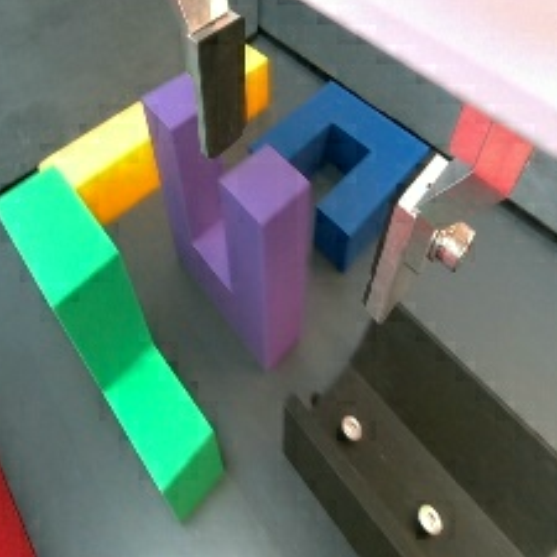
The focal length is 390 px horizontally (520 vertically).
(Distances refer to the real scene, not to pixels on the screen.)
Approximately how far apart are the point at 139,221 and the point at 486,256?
265 millimetres

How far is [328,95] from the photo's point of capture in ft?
1.09

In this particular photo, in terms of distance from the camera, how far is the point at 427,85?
0.33m

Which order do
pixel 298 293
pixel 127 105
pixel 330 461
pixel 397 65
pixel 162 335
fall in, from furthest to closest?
pixel 127 105, pixel 397 65, pixel 162 335, pixel 298 293, pixel 330 461

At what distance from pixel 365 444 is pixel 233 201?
12.4 centimetres

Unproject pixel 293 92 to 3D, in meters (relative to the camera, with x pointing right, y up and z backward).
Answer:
(0.015, 0.139, -0.388)

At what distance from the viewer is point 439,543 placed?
0.19m

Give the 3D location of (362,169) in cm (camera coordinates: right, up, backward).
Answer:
(6.2, 6.0, -28.9)

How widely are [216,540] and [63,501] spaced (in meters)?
0.09

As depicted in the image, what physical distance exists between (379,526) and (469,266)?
7.13 inches

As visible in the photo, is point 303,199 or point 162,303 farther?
point 162,303

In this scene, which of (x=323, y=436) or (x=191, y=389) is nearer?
(x=323, y=436)

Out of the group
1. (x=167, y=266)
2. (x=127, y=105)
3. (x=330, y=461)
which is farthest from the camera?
(x=127, y=105)

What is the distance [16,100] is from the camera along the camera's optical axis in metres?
0.31

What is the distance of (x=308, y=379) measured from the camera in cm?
24.1

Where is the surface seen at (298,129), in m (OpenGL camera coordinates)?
(0.016, 0.089, -0.311)

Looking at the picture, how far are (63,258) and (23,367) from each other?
12.6 centimetres

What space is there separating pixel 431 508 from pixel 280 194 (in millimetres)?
139

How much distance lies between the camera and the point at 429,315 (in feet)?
0.87

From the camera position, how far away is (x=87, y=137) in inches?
11.60

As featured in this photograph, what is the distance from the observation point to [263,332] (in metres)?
0.22

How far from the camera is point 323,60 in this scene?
0.39 m

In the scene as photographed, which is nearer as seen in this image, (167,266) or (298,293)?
(298,293)
